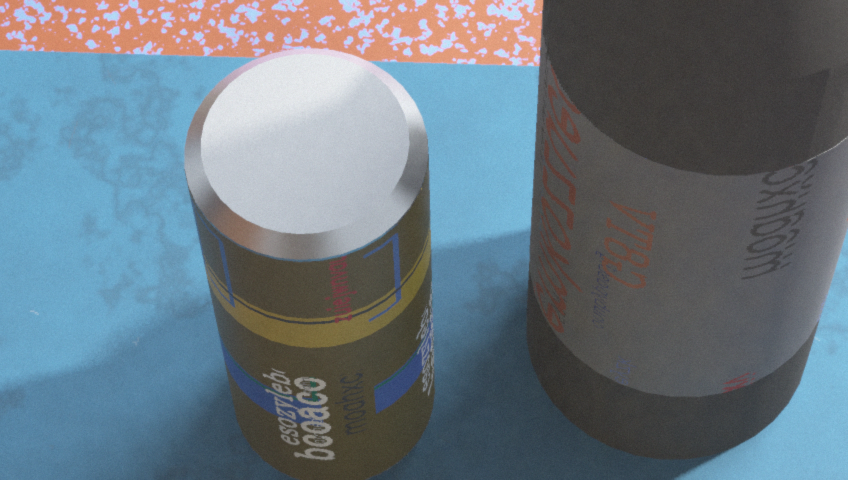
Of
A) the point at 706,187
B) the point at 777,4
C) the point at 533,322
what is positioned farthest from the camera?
the point at 533,322

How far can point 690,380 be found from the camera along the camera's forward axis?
1.881 ft

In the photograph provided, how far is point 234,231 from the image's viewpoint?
50.1 centimetres

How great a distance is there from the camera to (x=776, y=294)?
541 mm

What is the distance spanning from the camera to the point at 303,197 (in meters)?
0.50

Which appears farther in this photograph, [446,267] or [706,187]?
[446,267]

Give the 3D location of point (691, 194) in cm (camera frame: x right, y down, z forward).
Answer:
(5.6, -0.9, 49.3)

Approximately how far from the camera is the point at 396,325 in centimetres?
54.4

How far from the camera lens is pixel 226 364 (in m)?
0.58

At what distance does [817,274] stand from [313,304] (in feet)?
0.39

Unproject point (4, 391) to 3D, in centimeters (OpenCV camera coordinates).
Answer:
(-11.2, 4.0, 62.9)

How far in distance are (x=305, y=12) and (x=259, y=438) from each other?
0.14 meters

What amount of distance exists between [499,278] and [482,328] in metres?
0.02

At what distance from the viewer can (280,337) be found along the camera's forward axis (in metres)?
0.54

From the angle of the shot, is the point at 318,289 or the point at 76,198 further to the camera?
the point at 76,198

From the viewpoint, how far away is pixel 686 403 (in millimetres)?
585

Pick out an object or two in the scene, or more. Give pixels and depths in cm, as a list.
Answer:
- can (318,259): 50.0 cm

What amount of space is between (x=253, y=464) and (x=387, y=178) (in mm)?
140
